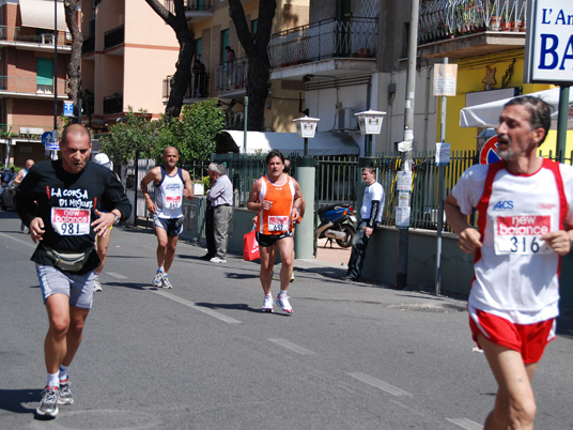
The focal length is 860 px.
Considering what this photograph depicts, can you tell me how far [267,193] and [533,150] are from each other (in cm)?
595

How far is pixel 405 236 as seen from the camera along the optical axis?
13.5 metres

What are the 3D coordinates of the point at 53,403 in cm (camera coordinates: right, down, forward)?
(-151, 123, 558)

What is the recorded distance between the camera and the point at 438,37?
2209cm

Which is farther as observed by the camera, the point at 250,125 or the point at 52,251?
the point at 250,125

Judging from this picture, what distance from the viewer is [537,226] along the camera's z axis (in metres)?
4.31

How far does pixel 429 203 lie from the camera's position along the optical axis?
44.1ft

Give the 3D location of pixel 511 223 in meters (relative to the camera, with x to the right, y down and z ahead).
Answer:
(1.13, 0.04, 4.31)

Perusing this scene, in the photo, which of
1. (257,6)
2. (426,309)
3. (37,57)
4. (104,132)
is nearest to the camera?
(426,309)

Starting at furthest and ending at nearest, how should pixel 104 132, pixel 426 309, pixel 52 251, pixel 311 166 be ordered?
pixel 104 132, pixel 311 166, pixel 426 309, pixel 52 251

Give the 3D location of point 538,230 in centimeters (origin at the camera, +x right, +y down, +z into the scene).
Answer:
(126, 8, 431)

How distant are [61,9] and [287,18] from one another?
40.8 meters

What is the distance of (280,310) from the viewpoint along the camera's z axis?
1052cm

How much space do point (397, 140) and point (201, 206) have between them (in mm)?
6967

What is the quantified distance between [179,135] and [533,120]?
22.9m

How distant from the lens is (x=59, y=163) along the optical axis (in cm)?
597

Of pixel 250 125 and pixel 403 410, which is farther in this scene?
pixel 250 125

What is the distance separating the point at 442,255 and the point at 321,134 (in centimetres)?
1576

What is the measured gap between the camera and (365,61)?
86.2ft

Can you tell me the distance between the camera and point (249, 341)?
8.34 m

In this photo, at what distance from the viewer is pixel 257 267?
638 inches

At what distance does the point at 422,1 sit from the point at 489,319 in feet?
66.6
